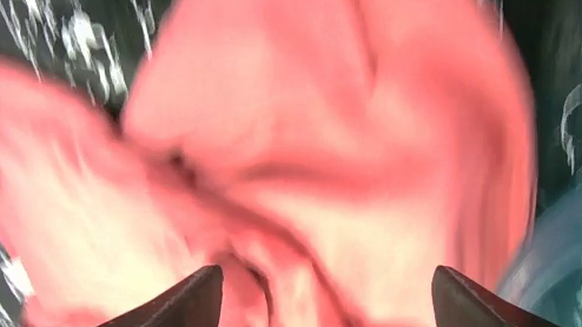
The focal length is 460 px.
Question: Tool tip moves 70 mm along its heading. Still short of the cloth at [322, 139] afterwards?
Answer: yep

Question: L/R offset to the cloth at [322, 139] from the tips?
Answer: 3 mm left

